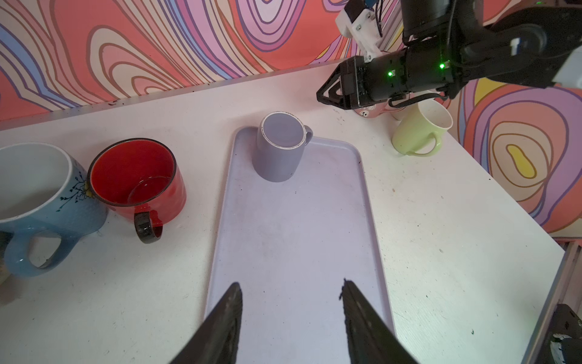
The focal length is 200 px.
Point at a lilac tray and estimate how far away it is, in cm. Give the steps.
Position in the image: (296, 240)
Opposite edges: (215, 245), (377, 245)
Apparent span = 377 - 215 = 162 px
Real span ~ 27.3 cm
Depth = focal length * real span / apparent span = 200 * 27.3 / 162 = 33.7 cm
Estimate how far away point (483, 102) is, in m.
0.553
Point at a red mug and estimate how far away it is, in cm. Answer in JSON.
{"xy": [134, 177], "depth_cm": 29.4}
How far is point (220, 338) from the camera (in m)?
0.068
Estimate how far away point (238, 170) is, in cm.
37.0
